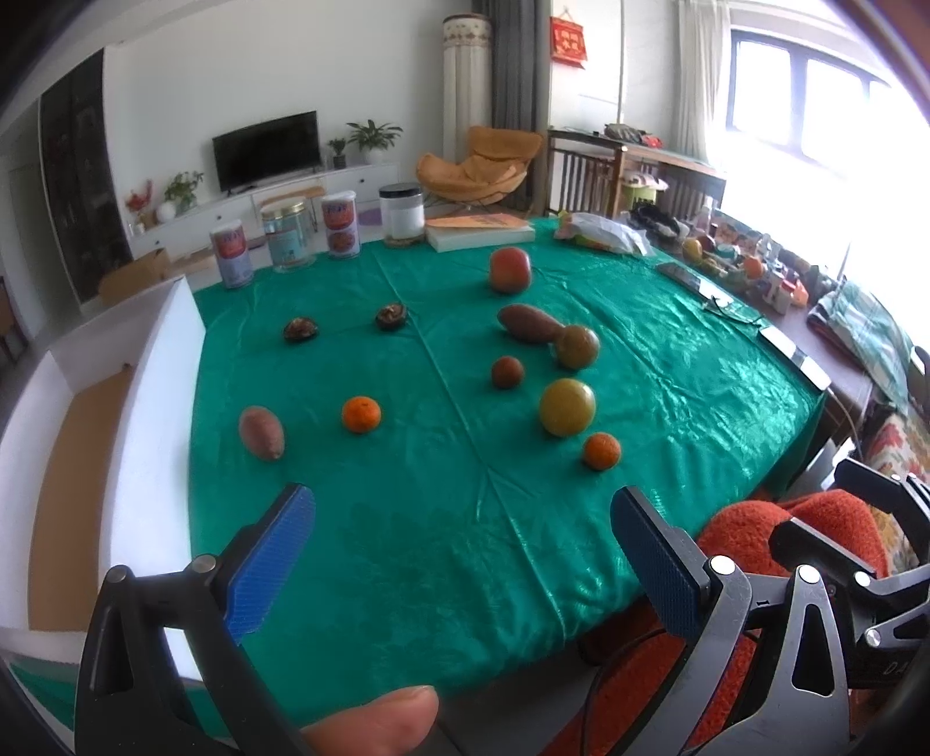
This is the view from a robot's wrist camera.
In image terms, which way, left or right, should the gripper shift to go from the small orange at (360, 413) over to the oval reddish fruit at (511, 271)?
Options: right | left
right
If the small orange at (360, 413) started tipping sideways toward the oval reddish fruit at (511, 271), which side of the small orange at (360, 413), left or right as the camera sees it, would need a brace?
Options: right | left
right
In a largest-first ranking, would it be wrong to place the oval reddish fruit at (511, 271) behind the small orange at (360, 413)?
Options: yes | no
yes
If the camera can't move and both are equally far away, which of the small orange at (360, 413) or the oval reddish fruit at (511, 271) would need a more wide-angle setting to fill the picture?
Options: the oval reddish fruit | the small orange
the oval reddish fruit
